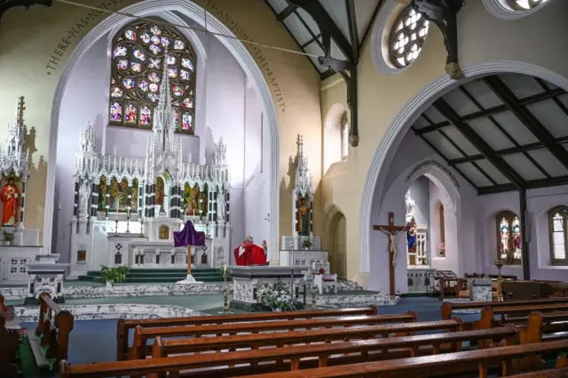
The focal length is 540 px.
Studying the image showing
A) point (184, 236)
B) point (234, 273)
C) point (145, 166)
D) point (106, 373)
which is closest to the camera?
point (106, 373)

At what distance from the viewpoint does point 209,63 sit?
2053 cm

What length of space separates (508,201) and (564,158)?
317 centimetres

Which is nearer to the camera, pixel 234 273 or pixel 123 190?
pixel 234 273

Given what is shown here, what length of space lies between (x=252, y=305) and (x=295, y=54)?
1056 cm

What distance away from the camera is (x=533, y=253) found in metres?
15.7

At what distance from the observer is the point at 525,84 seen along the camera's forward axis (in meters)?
12.7

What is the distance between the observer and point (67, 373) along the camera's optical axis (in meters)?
2.72

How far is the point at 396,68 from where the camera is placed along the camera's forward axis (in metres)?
14.7

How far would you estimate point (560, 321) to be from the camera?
22.4ft

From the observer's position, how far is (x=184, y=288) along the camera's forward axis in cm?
1406

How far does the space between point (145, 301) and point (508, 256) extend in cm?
1149

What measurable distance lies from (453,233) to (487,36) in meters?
8.35

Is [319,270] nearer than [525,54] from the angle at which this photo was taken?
No

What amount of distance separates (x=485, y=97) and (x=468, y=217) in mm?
5390

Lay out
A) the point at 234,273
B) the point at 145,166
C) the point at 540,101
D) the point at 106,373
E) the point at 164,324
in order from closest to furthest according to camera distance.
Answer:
the point at 106,373
the point at 164,324
the point at 234,273
the point at 540,101
the point at 145,166

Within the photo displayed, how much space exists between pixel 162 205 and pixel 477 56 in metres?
11.1

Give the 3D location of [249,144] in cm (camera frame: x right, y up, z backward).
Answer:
(-131, 170, -2055)

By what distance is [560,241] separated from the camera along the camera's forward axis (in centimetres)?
1551

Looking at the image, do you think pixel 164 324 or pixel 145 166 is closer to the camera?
pixel 164 324

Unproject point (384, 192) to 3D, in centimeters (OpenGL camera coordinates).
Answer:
(304, -11, -1616)

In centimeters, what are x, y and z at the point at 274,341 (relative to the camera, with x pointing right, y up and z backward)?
(-7, -119, -421)

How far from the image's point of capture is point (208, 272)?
1664cm
